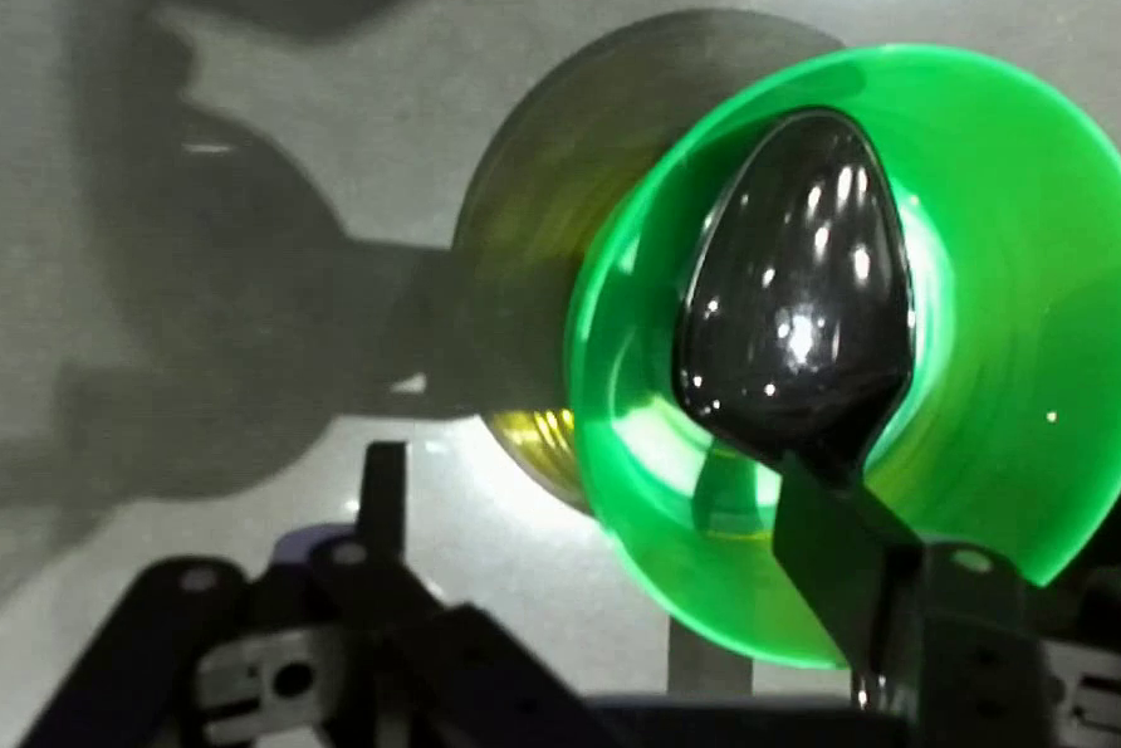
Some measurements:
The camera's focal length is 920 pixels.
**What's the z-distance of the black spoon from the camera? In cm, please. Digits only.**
17.5

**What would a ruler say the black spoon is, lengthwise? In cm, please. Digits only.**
6.5

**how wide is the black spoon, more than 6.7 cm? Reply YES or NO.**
NO

